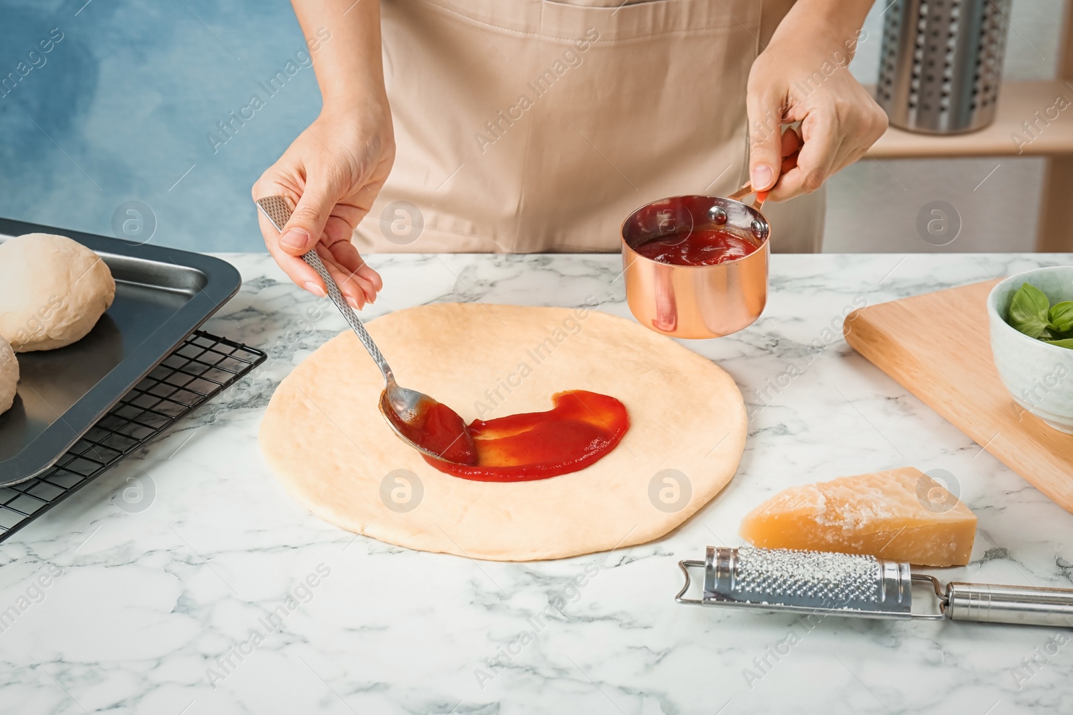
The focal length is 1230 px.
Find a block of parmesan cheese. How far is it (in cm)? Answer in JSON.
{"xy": [869, 519], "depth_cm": 70.2}
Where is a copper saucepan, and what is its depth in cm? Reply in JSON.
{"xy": [697, 284], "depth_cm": 76.2}
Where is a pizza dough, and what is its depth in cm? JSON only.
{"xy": [496, 385], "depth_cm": 84.6}
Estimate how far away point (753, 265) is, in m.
0.77
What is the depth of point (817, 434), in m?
0.80
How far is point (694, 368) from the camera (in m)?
0.85
